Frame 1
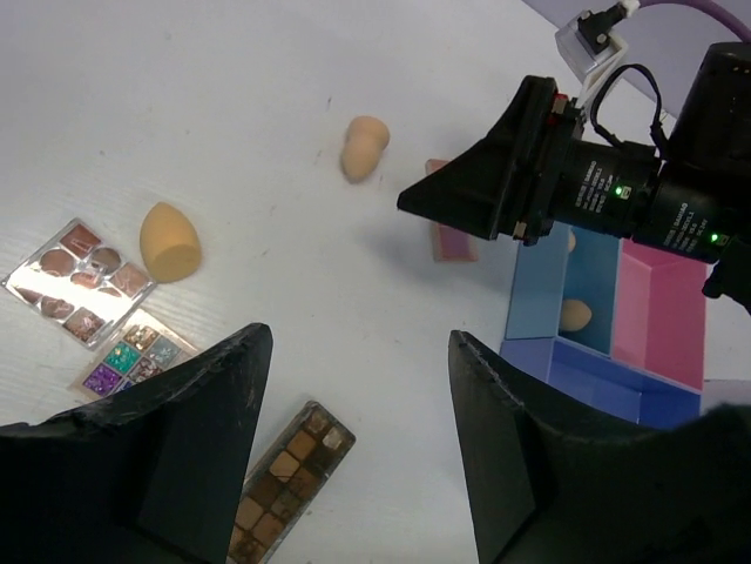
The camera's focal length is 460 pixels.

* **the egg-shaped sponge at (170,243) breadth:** 4.0cm
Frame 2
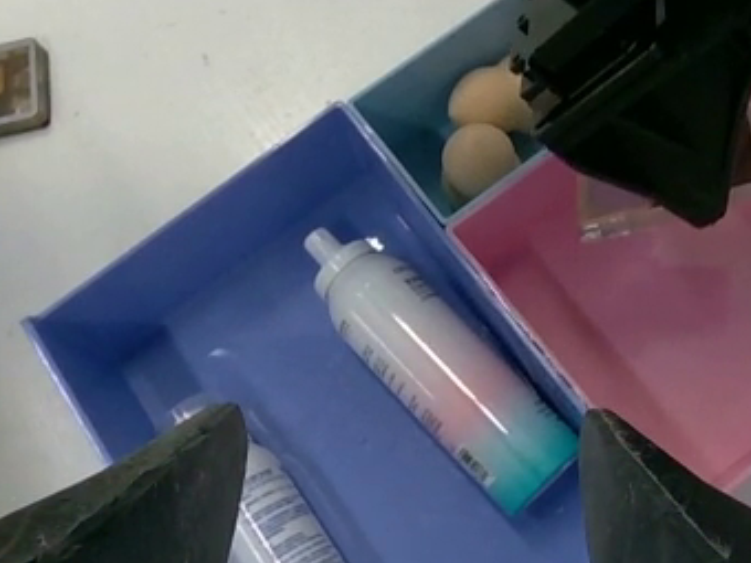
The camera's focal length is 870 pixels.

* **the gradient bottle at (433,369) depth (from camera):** 36.7cm
